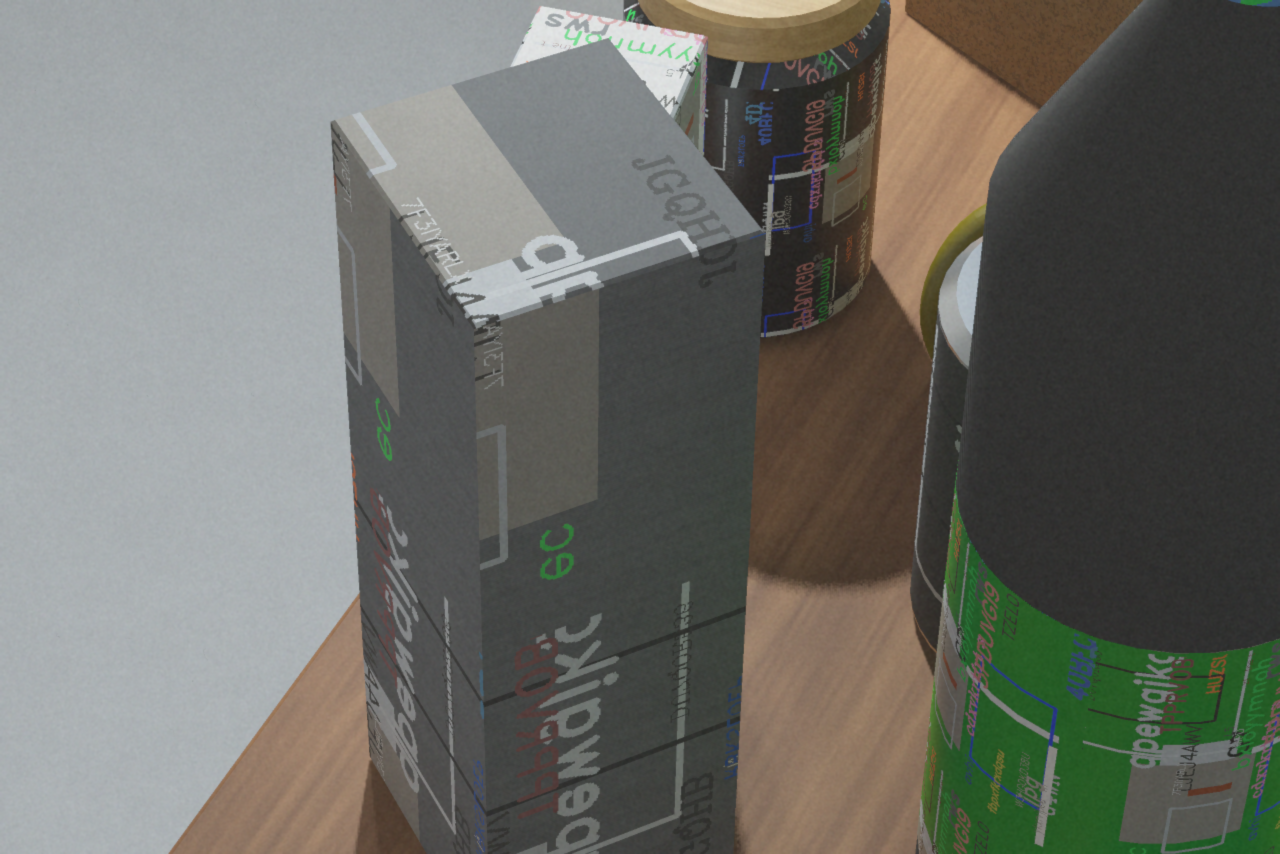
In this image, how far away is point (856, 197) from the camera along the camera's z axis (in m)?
0.967

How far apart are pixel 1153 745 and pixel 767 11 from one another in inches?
10.66

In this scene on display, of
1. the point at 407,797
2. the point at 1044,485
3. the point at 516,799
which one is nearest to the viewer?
the point at 1044,485

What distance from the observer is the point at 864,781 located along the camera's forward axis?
876 mm

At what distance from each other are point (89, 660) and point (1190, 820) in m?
1.210

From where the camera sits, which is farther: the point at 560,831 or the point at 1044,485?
the point at 560,831

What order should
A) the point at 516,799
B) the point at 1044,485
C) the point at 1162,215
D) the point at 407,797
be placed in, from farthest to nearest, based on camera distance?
1. the point at 407,797
2. the point at 516,799
3. the point at 1044,485
4. the point at 1162,215

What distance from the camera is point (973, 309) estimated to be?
83.9 centimetres

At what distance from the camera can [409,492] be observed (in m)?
0.769

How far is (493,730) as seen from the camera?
77.6cm

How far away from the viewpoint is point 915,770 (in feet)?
2.884

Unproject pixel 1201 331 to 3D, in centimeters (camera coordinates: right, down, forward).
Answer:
(10.4, -1.8, 64.4)

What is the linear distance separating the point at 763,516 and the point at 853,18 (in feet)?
0.445

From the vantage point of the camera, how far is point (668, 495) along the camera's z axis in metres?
0.751

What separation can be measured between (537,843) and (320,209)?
1.362 m

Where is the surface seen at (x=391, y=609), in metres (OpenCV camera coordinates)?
(-0.058, 0.043, 0.814)

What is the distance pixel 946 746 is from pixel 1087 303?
14.9 cm

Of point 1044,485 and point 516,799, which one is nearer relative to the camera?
point 1044,485

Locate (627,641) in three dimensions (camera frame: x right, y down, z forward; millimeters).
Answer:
(-3, 48, 777)

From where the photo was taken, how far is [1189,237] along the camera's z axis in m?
0.640

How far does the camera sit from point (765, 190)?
37.27 inches

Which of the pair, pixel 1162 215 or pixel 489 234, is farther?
pixel 489 234

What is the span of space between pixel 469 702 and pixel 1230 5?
0.251 metres
